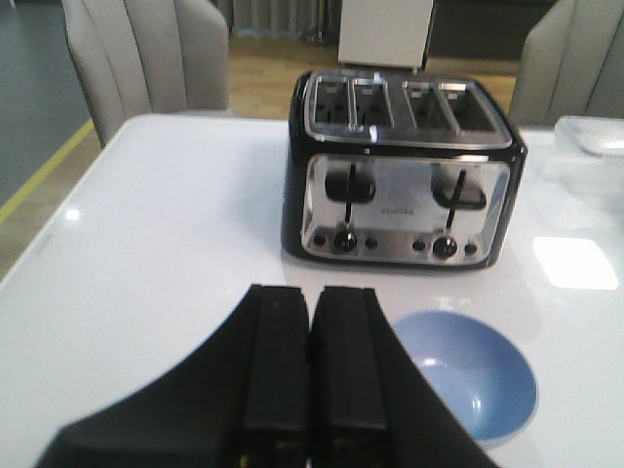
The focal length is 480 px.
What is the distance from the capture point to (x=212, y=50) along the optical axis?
1543mm

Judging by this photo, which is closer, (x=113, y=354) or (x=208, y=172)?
(x=113, y=354)

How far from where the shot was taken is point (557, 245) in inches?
25.38

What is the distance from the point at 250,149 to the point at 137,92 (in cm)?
86.5

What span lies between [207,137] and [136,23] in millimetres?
822

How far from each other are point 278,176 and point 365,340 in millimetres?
666

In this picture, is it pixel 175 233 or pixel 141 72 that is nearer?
pixel 175 233

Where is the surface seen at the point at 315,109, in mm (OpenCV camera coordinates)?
(3, -120, 558)

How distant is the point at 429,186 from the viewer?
0.51 meters

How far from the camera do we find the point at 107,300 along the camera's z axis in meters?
0.53

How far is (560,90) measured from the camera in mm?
1601

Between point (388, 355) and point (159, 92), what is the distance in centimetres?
162.4

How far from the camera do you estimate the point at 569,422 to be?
1.427ft

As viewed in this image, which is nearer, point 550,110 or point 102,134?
point 102,134

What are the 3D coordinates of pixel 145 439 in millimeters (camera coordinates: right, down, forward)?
(-21, 28, 60)

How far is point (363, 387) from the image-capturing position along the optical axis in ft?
0.26

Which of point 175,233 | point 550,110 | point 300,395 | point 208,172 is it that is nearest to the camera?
point 300,395

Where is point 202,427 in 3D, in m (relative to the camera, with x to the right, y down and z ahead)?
(-0.015, 0.029, 0.064)

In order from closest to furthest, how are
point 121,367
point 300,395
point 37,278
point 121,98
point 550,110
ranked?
point 300,395 → point 121,367 → point 37,278 → point 121,98 → point 550,110

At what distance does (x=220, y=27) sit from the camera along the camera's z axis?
4.970 feet

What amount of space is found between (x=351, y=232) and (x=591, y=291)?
0.978ft

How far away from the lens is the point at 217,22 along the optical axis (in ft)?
4.93

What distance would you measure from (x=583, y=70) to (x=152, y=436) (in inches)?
72.23
